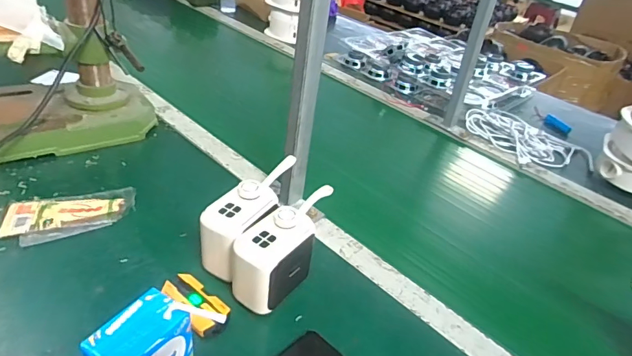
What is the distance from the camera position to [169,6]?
1.574 metres

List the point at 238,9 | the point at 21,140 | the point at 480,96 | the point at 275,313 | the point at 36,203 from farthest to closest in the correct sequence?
1. the point at 238,9
2. the point at 480,96
3. the point at 21,140
4. the point at 36,203
5. the point at 275,313

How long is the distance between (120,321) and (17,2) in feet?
1.618

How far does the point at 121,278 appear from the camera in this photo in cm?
49.9

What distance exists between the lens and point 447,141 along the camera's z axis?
36.75 inches

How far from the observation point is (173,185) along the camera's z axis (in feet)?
2.129

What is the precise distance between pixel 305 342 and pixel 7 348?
278 millimetres

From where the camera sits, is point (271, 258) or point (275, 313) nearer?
point (271, 258)

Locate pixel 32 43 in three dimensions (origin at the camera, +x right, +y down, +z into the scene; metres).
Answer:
(-0.376, -0.180, 0.594)

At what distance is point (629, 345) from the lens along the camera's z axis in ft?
1.597

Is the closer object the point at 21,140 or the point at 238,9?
the point at 21,140

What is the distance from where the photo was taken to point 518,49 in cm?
192.0

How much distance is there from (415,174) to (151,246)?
630 millimetres

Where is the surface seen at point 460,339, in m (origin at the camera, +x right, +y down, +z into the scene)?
(0.165, 0.183, 0.471)

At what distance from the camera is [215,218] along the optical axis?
0.469 metres

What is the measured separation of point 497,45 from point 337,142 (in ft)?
2.968

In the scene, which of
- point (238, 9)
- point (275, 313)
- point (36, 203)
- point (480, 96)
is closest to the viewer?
point (275, 313)

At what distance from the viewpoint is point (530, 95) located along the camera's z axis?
44.10 inches

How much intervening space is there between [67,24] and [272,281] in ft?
1.732

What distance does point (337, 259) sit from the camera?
0.552 m

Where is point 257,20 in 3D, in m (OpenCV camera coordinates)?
(-0.197, -0.539, 1.456)

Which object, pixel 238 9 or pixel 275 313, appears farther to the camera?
pixel 238 9

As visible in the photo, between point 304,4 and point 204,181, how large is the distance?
12.58 inches
